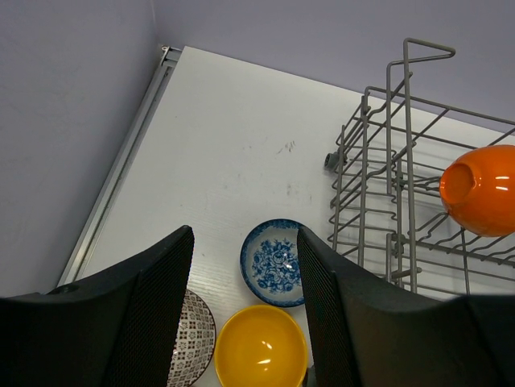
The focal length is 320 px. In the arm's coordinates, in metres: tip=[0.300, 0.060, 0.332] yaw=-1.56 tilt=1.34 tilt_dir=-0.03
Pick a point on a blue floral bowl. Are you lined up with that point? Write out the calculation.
Blue floral bowl: at (269, 260)
Going straight down, the gripper lands at: (217, 309)
Error right in the image ≈ 0.072 m
Error up in the image ≈ 0.071 m
Image right, in the arm's axes = (cos(yaw), sin(yaw)) = (cos(-1.56), sin(-1.56)) = (0.011, -1.000)
Image up, in the arm's axes = (-sin(yaw), cos(yaw)) = (1.000, 0.011)
Move = error right × image right + error up × image up = 0.072 × (0.011, -1.000) + 0.071 × (1.000, 0.011) = (0.072, -0.071) m
Target = tip + move = (0.300, 0.060) + (0.072, -0.071) = (0.372, -0.011) m
Length of the move = √(0.072² + (-0.071)²) = 0.101 m
Lined up (within 0.02 m)? 0.101 ≥ 0.02, so no
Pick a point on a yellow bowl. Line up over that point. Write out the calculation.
Yellow bowl: at (260, 350)
Going straight down, the gripper lands at: (217, 309)
Error right in the image ≈ 0.057 m
Error up in the image ≈ -0.051 m
Image right, in the arm's axes = (cos(yaw), sin(yaw)) = (cos(-1.56), sin(-1.56)) = (0.011, -1.000)
Image up, in the arm's axes = (-sin(yaw), cos(yaw)) = (1.000, 0.011)
Move = error right × image right + error up × image up = 0.057 × (0.011, -1.000) + (-0.051) × (1.000, 0.011) = (-0.050, -0.058) m
Target = tip + move = (0.300, 0.060) + (-0.050, -0.058) = (0.250, 0.002) m
Length of the move = √((-0.050)² + (-0.058)²) = 0.077 m
Lined up before the move (within 0.02 m)? 0.077 ≥ 0.02, so no
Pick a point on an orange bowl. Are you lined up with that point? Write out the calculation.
Orange bowl: at (478, 183)
Going straight down, the gripper lands at: (217, 309)
Error right in the image ≈ 0.281 m
Error up in the image ≈ 0.123 m
Image right, in the arm's axes = (cos(yaw), sin(yaw)) = (cos(-1.56), sin(-1.56)) = (0.011, -1.000)
Image up, in the arm's axes = (-sin(yaw), cos(yaw)) = (1.000, 0.011)
Move = error right × image right + error up × image up = 0.281 × (0.011, -1.000) + 0.123 × (1.000, 0.011) = (0.126, -0.280) m
Target = tip + move = (0.300, 0.060) + (0.126, -0.280) = (0.426, -0.220) m
Length of the move = √(0.126² + (-0.280)²) = 0.307 m
Lined up (within 0.02 m)? 0.307 ≥ 0.02, so no
